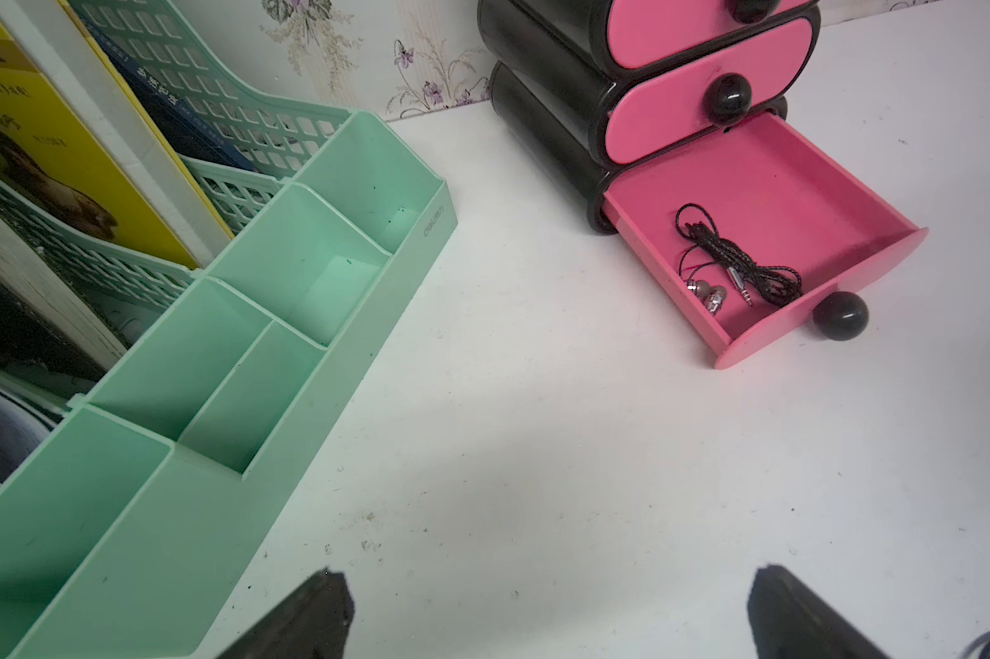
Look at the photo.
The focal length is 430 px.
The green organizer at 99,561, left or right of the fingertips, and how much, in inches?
Close to 7.0 in to the left.
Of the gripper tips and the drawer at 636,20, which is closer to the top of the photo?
The drawer at 636,20 is closer to the top edge than the gripper tips.
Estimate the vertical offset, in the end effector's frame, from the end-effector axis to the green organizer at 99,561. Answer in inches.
It's 2.3 in down in the gripper's frame.
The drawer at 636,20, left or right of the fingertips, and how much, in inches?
Close to 1.8 in to the right.
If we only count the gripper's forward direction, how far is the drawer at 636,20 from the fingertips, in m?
Roughly 0.217 m ahead of the tips.
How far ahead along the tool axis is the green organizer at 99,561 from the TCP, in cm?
5.2 cm from the fingertips.
